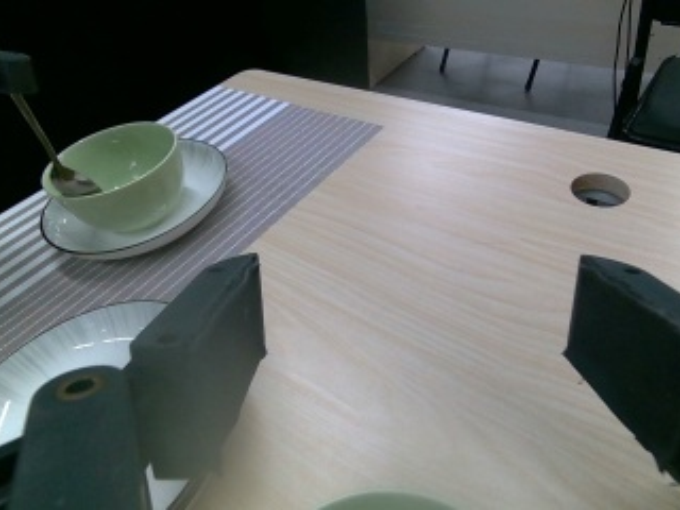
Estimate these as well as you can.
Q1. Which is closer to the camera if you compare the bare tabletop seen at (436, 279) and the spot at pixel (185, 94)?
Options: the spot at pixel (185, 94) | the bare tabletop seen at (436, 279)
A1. the bare tabletop seen at (436, 279)

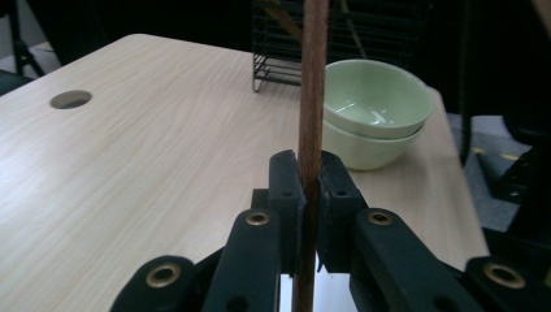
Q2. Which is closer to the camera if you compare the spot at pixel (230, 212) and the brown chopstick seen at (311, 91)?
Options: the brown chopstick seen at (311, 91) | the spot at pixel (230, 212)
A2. the brown chopstick seen at (311, 91)

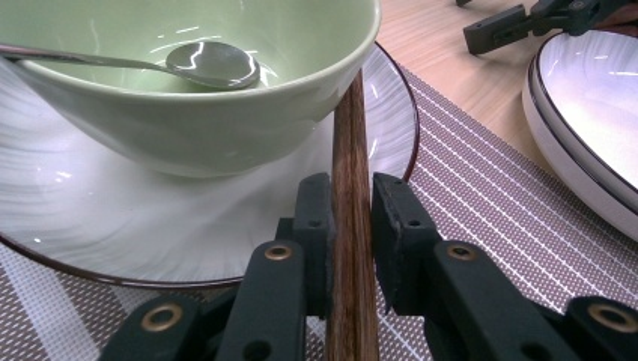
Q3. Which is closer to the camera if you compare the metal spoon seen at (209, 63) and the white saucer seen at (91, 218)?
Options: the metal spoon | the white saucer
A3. the white saucer

